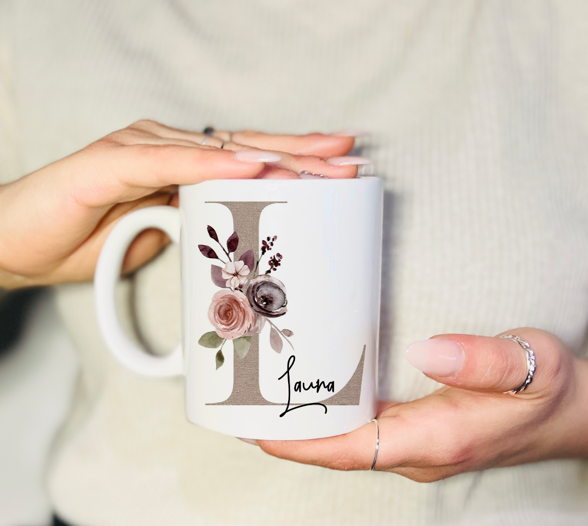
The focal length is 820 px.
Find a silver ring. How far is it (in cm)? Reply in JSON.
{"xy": [529, 362], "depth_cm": 31.7}
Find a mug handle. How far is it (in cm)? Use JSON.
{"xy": [109, 284], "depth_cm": 32.9}
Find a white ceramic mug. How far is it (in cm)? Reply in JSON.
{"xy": [266, 304], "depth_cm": 29.1}
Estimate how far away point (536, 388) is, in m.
0.327
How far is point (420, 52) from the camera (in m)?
0.411
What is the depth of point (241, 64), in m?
0.426
